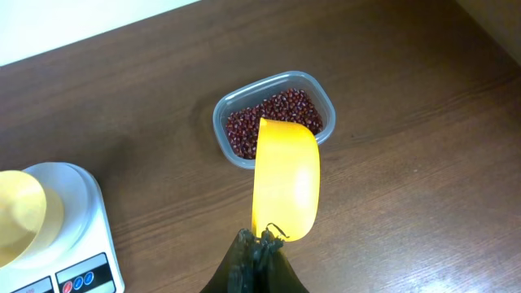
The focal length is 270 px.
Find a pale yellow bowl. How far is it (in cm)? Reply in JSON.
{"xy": [31, 206], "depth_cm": 35.8}
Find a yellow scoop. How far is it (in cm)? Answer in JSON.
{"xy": [286, 185], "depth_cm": 10.3}
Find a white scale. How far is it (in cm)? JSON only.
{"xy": [75, 268], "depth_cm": 34.6}
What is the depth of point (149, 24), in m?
0.536
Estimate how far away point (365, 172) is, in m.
0.401
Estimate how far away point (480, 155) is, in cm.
40.4
